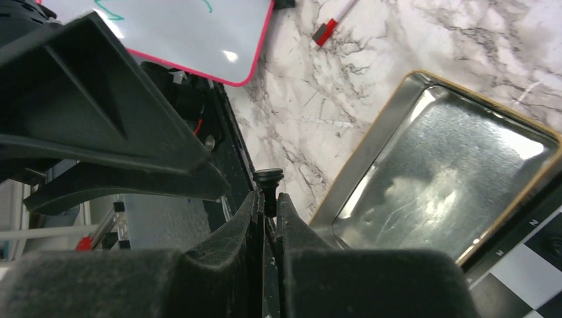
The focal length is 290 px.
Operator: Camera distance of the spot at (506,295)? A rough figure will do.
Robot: Around 208 millimeters.
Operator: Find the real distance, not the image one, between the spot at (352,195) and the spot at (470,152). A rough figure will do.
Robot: 118 millimeters
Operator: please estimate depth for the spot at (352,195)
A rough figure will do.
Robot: About 312 millimeters from the camera.
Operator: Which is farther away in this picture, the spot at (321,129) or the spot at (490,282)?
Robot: The spot at (321,129), it's more distant.
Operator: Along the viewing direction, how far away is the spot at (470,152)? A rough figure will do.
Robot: About 241 millimeters.
